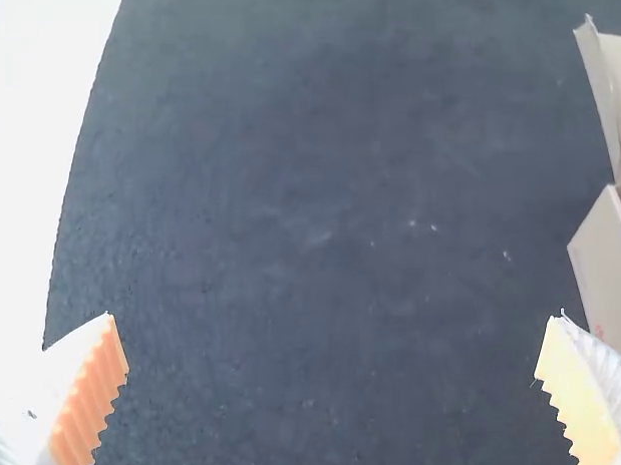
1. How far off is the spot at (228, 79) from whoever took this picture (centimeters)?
Around 50.3 cm.
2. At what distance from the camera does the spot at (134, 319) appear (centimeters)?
Maybe 37.9 cm.
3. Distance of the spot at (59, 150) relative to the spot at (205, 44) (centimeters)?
Looks like 18.6 cm.
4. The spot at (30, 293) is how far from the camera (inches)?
About 15.7 in from the camera.
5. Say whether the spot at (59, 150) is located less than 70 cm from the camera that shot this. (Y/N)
Y
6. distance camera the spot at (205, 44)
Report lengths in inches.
21.1 in, roughly.
